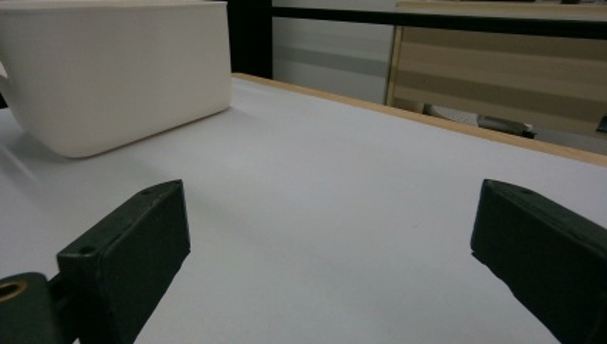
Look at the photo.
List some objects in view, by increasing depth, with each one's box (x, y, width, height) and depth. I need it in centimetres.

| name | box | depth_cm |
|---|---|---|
| white plastic bin | [0, 0, 230, 158] | 30.5 |
| black metal rail | [272, 7, 335, 33] | 80.2 |

